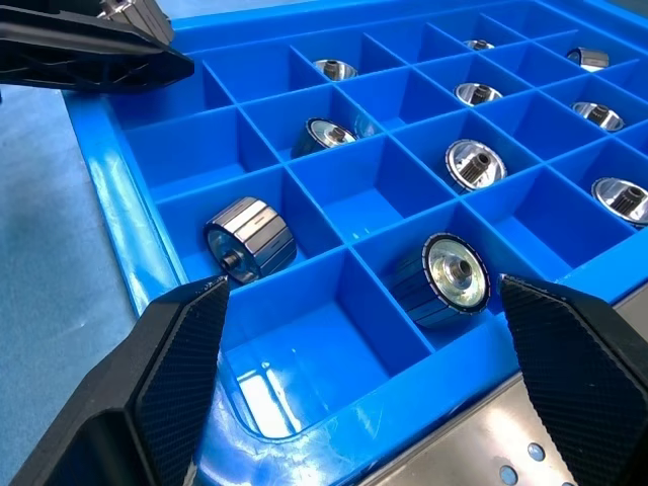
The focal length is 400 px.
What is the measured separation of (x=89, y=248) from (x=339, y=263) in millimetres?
126

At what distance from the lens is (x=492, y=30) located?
275mm

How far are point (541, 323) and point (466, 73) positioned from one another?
0.669ft

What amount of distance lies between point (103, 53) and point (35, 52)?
2.1 centimetres

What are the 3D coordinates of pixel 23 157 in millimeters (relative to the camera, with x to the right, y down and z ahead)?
(-172, -50, 231)

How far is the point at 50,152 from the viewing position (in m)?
0.23

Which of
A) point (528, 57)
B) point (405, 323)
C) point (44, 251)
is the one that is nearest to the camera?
point (405, 323)

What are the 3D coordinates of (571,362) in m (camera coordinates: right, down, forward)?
(0.048, 0.023, 0.075)

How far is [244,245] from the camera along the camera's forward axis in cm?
14.6

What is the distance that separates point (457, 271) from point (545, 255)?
0.06m

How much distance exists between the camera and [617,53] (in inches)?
9.69

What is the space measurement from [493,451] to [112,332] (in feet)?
0.49

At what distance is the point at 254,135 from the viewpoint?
0.18 m

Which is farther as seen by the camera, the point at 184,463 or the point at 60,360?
the point at 60,360

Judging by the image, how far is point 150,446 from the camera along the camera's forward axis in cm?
6.0

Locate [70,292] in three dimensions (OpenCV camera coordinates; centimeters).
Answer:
(-11.0, 2.2, 17.6)

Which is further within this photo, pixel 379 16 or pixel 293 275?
pixel 379 16

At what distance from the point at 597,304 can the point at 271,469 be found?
0.07 m

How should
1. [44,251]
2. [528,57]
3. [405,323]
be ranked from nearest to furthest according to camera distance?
1. [405,323]
2. [44,251]
3. [528,57]

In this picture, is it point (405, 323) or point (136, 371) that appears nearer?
point (136, 371)

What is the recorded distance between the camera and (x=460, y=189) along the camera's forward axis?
18.3 centimetres

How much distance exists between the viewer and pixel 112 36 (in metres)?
0.15

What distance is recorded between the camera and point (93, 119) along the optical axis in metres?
0.15
